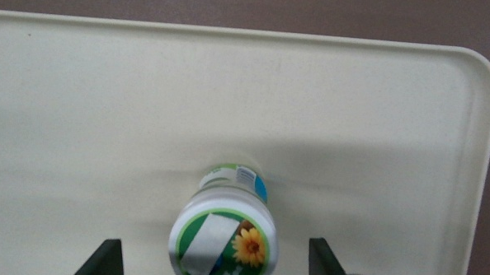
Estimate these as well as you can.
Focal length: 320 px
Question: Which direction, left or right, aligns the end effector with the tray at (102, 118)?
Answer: left

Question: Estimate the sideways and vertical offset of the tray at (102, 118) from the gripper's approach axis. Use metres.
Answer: left by 0.092 m; up by 0.052 m

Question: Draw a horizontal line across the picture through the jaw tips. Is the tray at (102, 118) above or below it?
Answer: above

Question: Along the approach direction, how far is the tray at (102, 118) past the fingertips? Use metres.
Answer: 0.089 m

